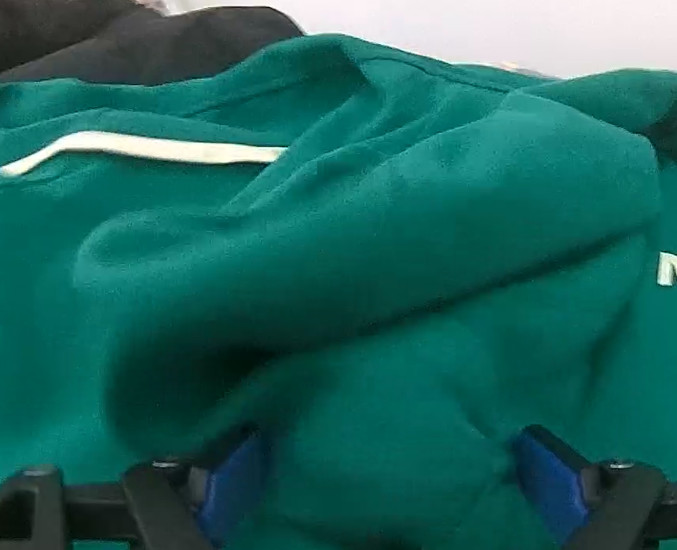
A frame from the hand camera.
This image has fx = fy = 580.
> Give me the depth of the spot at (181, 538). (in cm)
7.3 cm
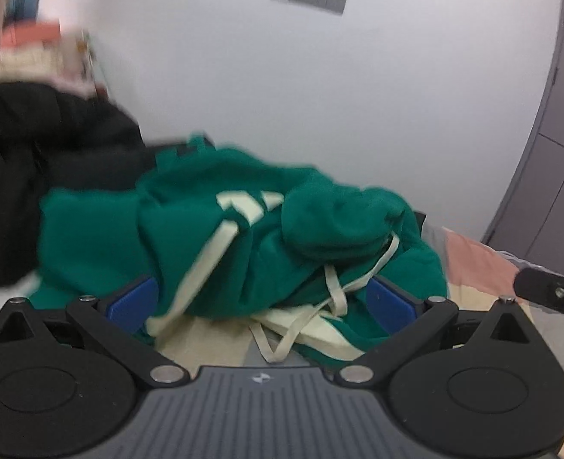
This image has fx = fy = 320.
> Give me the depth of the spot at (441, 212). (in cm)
175.8 cm
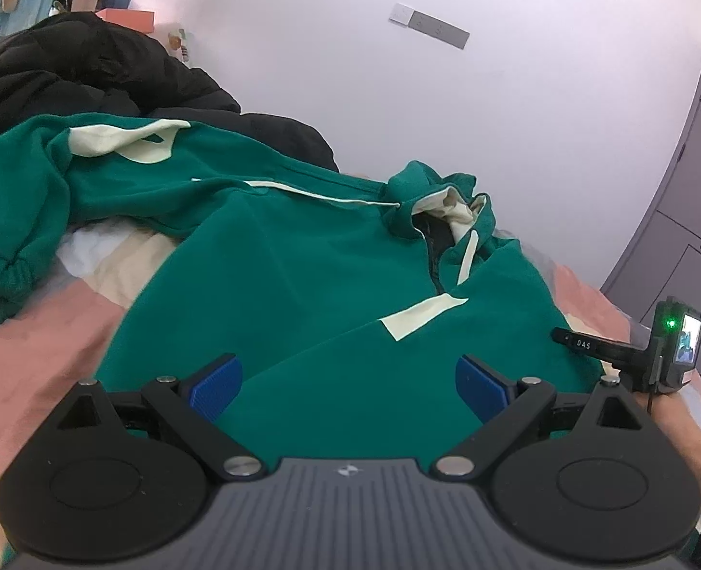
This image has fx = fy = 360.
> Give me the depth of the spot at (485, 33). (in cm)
124.9 cm
